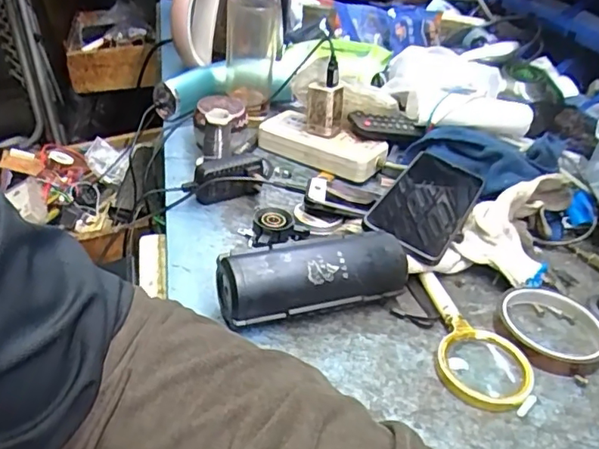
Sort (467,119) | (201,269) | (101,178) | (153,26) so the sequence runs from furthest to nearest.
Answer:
1. (153,26)
2. (101,178)
3. (467,119)
4. (201,269)

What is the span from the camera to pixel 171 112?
73.3 cm

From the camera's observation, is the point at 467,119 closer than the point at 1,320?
No

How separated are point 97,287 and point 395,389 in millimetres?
225

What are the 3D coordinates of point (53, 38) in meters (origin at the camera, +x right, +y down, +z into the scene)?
(-0.765, -0.579, 1.739)

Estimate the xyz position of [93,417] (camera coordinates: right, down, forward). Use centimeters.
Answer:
(-10.2, 9.6, 27.7)

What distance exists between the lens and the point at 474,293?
1.694 feet

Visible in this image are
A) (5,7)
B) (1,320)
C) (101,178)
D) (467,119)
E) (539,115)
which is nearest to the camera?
(1,320)

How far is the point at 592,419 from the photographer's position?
399 millimetres

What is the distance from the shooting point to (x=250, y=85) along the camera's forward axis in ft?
2.475

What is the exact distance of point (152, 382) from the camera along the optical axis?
0.921 feet

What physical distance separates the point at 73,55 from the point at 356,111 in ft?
2.862

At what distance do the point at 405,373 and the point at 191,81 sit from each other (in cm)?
53.8

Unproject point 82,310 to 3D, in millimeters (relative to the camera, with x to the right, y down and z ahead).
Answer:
(-107, 42, 276)

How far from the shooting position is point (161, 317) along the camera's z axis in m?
0.312

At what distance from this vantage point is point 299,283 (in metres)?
0.425

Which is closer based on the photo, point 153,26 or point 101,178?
point 101,178

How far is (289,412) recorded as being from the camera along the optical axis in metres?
0.264

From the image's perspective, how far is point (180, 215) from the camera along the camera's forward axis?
55.9 cm

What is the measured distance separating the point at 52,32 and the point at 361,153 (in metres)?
1.457

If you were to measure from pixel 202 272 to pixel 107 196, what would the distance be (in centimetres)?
41.6

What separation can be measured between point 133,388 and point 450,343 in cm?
25.4

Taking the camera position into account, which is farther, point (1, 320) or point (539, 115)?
point (539, 115)
